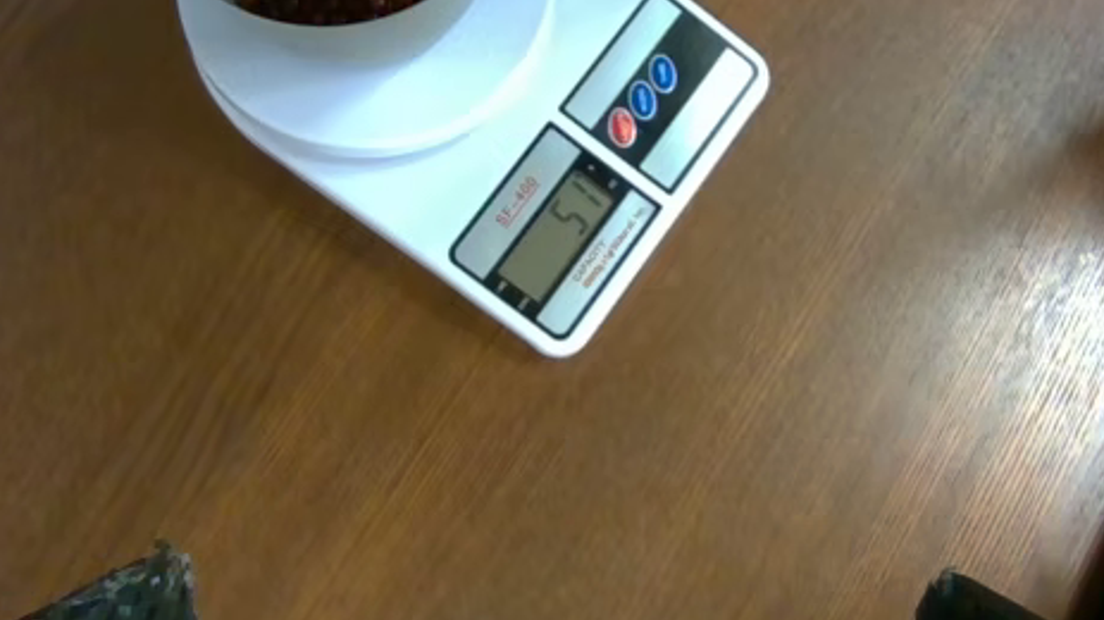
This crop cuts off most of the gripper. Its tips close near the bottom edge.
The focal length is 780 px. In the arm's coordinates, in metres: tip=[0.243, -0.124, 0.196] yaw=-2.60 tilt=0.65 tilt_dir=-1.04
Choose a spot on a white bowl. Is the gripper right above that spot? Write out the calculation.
White bowl: pixel (335, 39)
Spot straight below the gripper: (556, 524)
Error right in the picture ~ -0.072 m
Error up in the picture ~ 0.153 m
Picture right, in the arm's axes = (cos(yaw), sin(yaw)) = (cos(-2.60), sin(-2.60)) = (-0.857, -0.516)
Picture up, in the arm's axes = (-sin(yaw), cos(yaw)) = (0.516, -0.857)
Move = error right * picture right + error up * picture up = -0.072 * (-0.857, -0.516) + 0.153 * (0.516, -0.857) = (0.141, -0.094) m
Target = tip + move = (0.243, -0.124) + (0.141, -0.094) = (0.384, -0.218) m
Length of the move = sqrt(0.141**2 + (-0.094)**2) = 0.169 m
Lined up (within 0.02 m)? 0.169 >= 0.02, so no
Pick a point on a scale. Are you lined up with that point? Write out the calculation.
Scale: pixel (521, 151)
Spot straight below the gripper: (556, 524)
Error right in the picture ~ -0.016 m
Error up in the picture ~ 0.142 m
Picture right, in the arm's axes = (cos(yaw), sin(yaw)) = (cos(-2.60), sin(-2.60)) = (-0.857, -0.516)
Picture up, in the arm's axes = (-sin(yaw), cos(yaw)) = (0.516, -0.857)
Move = error right * picture right + error up * picture up = -0.016 * (-0.857, -0.516) + 0.142 * (0.516, -0.857) = (0.087, -0.113) m
Target = tip + move = (0.243, -0.124) + (0.087, -0.113) = (0.330, -0.237) m
Length of the move = sqrt(0.087**2 + (-0.113)**2) = 0.143 m
Lined up (within 0.02 m)? 0.143 >= 0.02, so no
